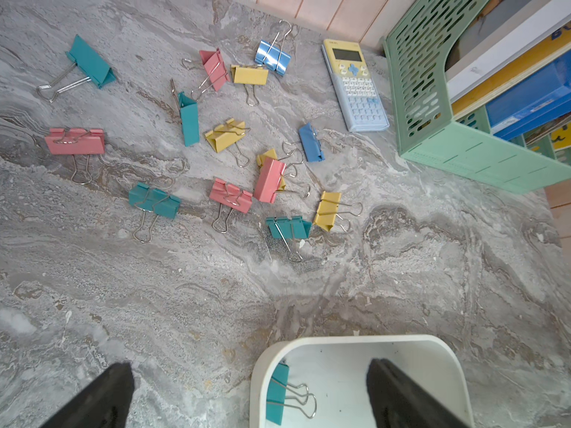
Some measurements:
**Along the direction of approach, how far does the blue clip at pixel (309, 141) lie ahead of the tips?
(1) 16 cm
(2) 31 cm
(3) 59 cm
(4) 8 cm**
(2)

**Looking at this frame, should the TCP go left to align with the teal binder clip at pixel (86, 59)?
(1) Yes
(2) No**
(1)

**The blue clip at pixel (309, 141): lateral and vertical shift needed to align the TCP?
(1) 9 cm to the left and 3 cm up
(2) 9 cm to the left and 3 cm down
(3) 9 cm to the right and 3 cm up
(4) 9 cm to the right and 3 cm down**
(3)

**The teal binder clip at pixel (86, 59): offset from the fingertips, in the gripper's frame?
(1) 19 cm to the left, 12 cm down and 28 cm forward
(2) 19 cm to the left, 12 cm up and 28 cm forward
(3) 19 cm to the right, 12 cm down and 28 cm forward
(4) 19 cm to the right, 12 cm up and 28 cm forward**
(2)

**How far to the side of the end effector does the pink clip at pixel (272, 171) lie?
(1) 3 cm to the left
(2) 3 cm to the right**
(2)

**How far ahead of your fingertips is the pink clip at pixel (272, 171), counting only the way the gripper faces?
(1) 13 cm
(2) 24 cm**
(2)

